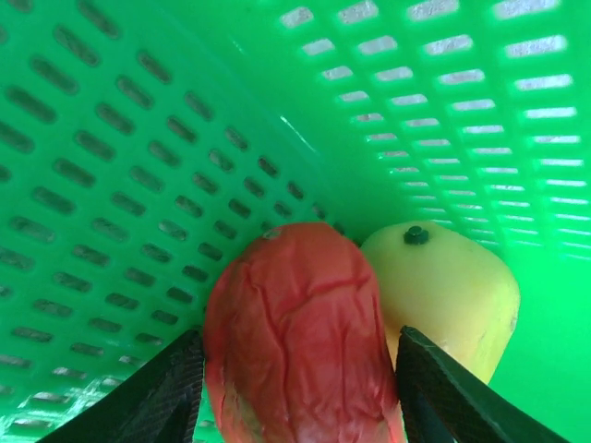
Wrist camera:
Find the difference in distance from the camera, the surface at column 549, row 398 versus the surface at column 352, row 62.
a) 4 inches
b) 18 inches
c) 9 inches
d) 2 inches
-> d) 2 inches
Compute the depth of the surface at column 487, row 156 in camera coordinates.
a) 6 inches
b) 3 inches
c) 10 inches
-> b) 3 inches
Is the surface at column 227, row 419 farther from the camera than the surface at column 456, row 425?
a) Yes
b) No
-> a) Yes
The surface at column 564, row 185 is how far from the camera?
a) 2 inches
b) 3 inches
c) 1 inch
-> b) 3 inches
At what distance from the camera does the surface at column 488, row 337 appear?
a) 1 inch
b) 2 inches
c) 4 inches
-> c) 4 inches
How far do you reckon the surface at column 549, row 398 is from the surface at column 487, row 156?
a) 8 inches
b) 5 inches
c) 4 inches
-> c) 4 inches
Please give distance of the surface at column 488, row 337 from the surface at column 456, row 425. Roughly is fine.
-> 2 inches
